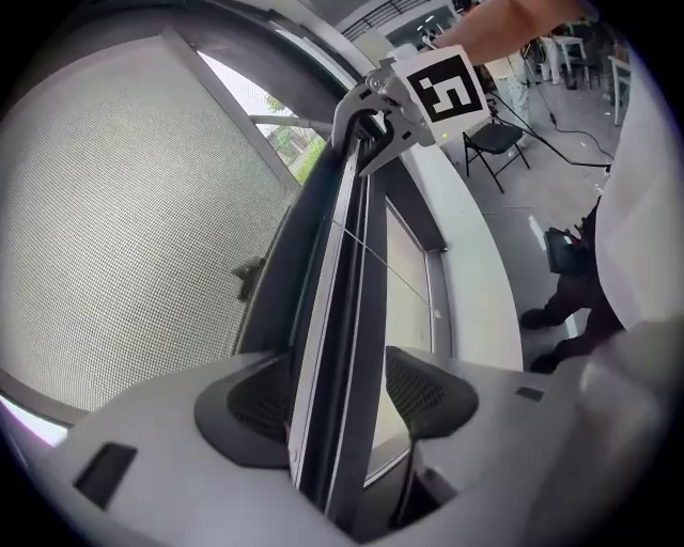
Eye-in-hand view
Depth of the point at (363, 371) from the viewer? Looks like 15.2 cm.
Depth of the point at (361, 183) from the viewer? Looks like 26.9 cm.
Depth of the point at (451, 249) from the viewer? Looks like 79.1 cm.
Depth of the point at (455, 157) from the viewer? Looks like 143.2 cm.
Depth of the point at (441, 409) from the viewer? Looks like 4.7 cm.
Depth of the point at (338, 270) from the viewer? Looks like 18.2 cm.
